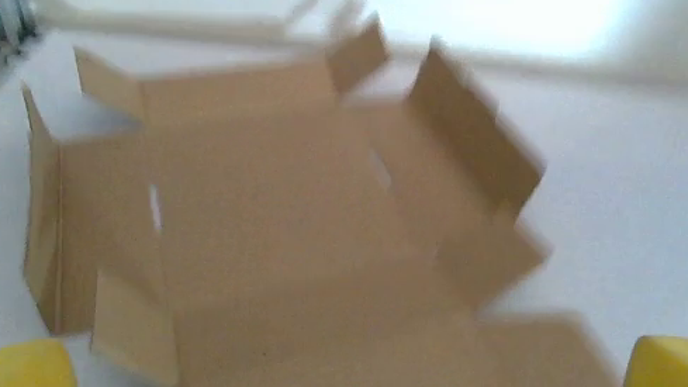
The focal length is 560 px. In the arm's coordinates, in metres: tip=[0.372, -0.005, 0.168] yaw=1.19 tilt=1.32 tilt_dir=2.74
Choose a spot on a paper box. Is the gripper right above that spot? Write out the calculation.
Paper box: pixel (313, 275)
Where the gripper would land: below the image
Gap right in the image ~ -0.004 m
Gap up in the image ~ 0.145 m
Image right, in the arm's axes = (cos(yaw), sin(yaw)) = (cos(1.19), sin(1.19)) = (0.372, 0.928)
Image up, in the arm's axes = (-sin(yaw), cos(yaw)) = (-0.928, 0.372)
Move = gap right * image right + gap up * image up = -0.004 * (0.372, 0.928) + 0.145 * (-0.928, 0.372) = (-0.136, 0.050) m
Target = tip + move = (0.372, -0.005) + (-0.136, 0.050) = (0.236, 0.045) m
Distance to move = sqrt((-0.136)**2 + 0.050**2) = 0.145 m
Lined up (within 0.02 m)? 0.145 >= 0.02, so no
